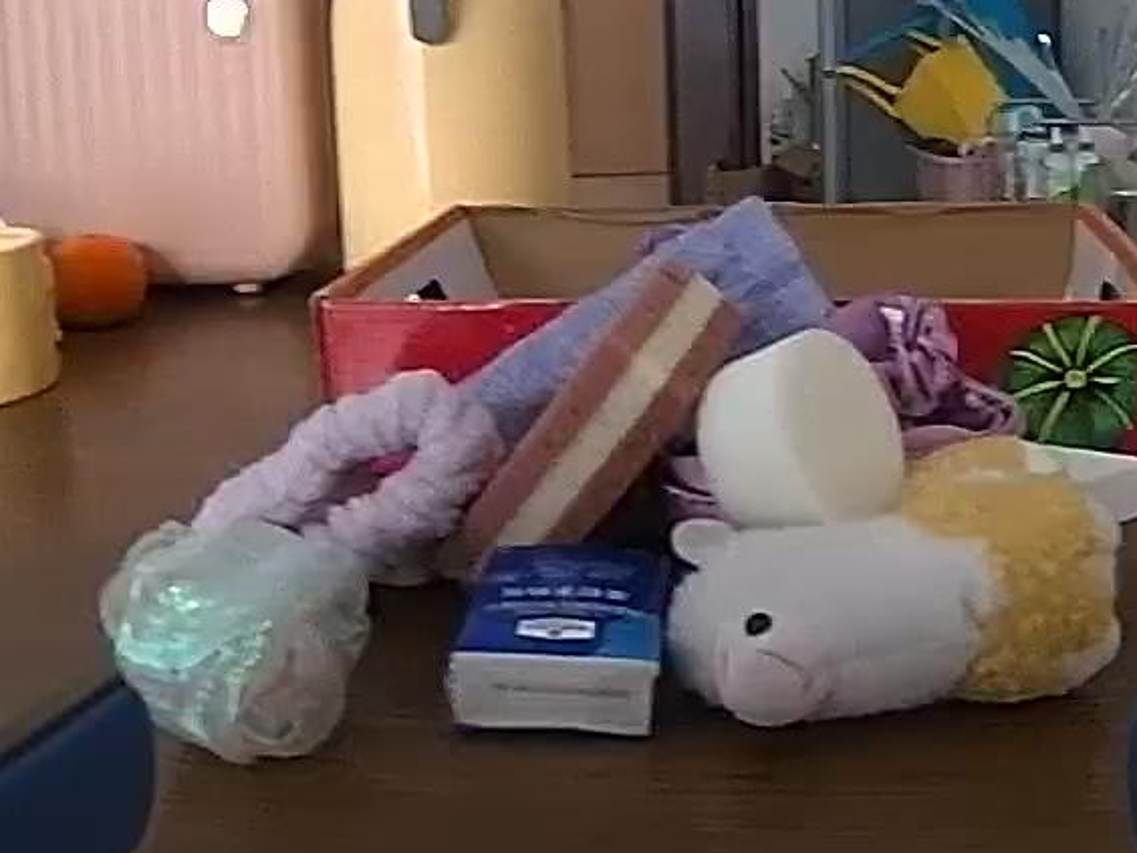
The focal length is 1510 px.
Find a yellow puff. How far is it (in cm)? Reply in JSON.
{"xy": [1029, 567], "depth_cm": 36.8}
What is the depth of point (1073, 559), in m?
0.371
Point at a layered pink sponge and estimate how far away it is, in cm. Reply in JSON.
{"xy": [615, 426], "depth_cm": 42.4}
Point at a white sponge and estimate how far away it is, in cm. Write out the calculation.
Position in the image: (807, 426)
Endpoints: (696, 437), (895, 420)
Apparent size = sqrt((895 - 696)^2 + (437 - 420)^2) = 200 px
True size ≈ 5.9 cm
Distance = focal length * true size / apparent size = 1510 * 5.9 / 200 = 44.5 cm
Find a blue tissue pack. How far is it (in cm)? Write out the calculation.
Position in the image: (559, 632)
Endpoints: (456, 633), (662, 647)
Apparent size = sqrt((662 - 456)^2 + (647 - 633)^2) = 206 px
True size ≈ 5.4 cm
Distance = focal length * true size / apparent size = 1510 * 5.4 / 206 = 39.6 cm
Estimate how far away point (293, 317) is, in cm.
85.0
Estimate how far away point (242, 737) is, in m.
0.354
